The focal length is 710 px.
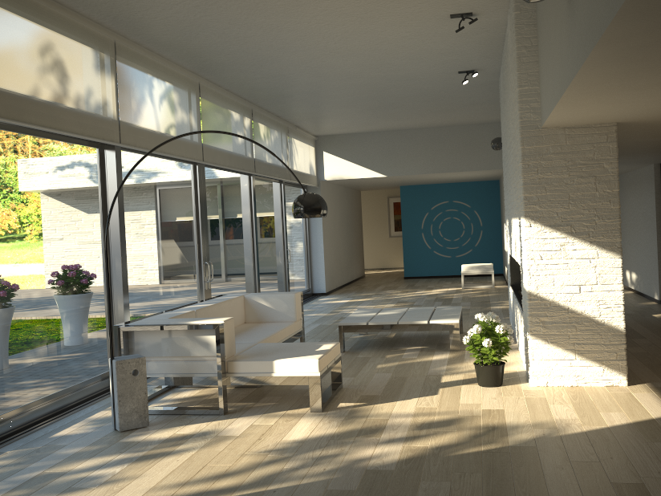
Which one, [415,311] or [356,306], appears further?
[356,306]

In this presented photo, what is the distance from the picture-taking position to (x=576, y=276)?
209 inches

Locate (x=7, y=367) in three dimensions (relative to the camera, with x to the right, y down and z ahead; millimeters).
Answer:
(-2177, 803, 4818)

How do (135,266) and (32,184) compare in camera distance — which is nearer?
(32,184)

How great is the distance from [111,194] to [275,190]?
17.5 ft

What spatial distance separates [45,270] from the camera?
527 centimetres

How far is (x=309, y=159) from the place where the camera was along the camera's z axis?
13.0 meters

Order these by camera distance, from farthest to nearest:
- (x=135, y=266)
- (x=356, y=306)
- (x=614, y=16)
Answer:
(x=356, y=306) > (x=135, y=266) > (x=614, y=16)

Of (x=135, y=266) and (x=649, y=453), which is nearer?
(x=649, y=453)

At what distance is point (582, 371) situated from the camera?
17.5 ft

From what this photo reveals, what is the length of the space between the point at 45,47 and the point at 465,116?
8.16 m

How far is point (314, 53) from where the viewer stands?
7.16 metres

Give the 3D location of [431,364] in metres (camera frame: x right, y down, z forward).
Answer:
(0.91, 1.06, 6.45)

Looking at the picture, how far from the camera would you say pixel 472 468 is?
3693 mm

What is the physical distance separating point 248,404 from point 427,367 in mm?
1783

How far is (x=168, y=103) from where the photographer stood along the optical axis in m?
7.14

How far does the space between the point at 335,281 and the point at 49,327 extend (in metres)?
9.55

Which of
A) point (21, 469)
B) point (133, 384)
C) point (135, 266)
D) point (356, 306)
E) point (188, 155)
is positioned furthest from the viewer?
point (356, 306)

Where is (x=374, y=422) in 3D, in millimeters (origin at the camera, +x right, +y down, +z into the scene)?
(285, 1137, 4648)

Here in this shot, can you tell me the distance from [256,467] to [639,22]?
2844 millimetres

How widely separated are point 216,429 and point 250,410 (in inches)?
19.3

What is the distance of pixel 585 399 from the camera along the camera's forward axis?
4.96m

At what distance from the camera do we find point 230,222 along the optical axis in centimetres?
896
